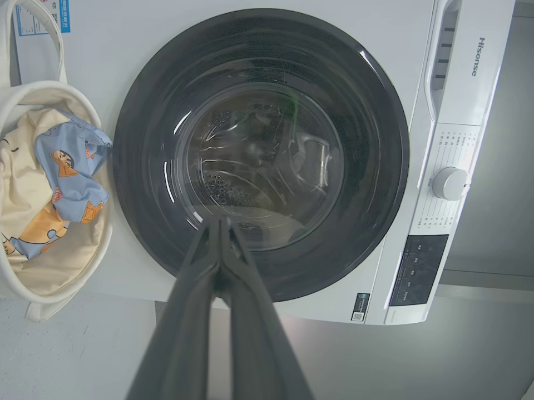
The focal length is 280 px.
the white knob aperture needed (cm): 5.1
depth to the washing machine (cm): 47.3
